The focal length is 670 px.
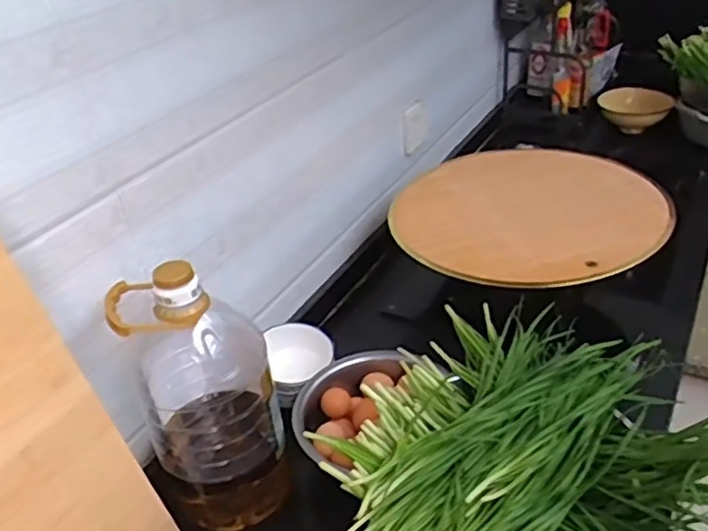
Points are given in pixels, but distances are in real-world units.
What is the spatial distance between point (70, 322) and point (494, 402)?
1.539ft

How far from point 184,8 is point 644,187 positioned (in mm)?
760

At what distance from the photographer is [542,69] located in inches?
71.79

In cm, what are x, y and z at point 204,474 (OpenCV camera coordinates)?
(-17.9, 25.3, 79.8)

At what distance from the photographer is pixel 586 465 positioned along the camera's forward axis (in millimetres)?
693

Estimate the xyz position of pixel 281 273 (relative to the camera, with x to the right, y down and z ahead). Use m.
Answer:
(-0.113, 0.015, 1.070)

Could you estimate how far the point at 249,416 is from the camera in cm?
81.2

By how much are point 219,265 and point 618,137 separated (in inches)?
50.62

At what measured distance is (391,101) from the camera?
1.360 m

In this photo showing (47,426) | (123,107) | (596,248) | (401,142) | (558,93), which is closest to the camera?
(47,426)

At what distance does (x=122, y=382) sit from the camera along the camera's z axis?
2.615 ft

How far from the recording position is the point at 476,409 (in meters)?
0.729

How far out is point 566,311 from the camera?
54.87 inches

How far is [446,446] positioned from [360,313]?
1.933ft

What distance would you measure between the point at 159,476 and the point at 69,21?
0.506 m

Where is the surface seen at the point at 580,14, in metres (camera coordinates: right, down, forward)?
(0.646, -0.707, 1.911)

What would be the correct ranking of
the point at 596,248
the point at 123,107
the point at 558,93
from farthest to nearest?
1. the point at 558,93
2. the point at 596,248
3. the point at 123,107

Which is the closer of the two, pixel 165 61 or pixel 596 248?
pixel 165 61

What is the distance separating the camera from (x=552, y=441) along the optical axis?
68.3cm

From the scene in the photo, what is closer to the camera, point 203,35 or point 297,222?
point 203,35

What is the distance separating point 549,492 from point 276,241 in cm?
56.7

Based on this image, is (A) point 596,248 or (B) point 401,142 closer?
(A) point 596,248

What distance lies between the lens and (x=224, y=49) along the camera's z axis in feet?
2.889
